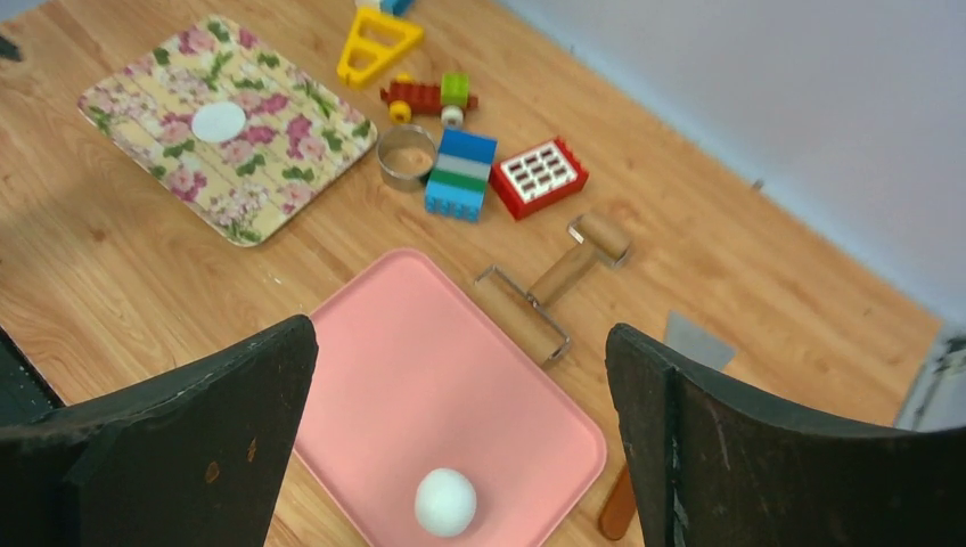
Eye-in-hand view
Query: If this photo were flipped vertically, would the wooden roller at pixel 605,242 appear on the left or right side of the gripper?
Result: right
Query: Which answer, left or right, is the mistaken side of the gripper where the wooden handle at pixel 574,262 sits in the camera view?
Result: left
